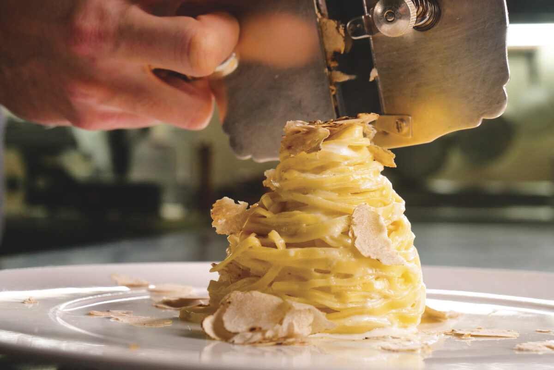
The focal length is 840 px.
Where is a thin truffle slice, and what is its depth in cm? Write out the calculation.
Pixel: (263, 319)
Edge pixels: (204, 319), (335, 325)
Size in pixels = √((335 - 204)² + (325 - 319)²) = 131 px
Real size ≈ 4.3 cm
Distance from the camera = focal length · real size / size in pixels = 840 · 4.3 / 131 = 27.6 cm
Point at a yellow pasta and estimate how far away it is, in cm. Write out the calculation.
Pixel: (324, 237)
Edge pixels: (284, 140), (360, 331)
Size in pixels = √((360 - 284)² + (331 - 140)²) = 206 px
Real size ≈ 7.8 cm
Distance from the camera = focal length · real size / size in pixels = 840 · 7.8 / 206 = 31.8 cm
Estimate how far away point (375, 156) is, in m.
0.334
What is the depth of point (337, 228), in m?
0.311
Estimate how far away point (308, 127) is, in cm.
31.2
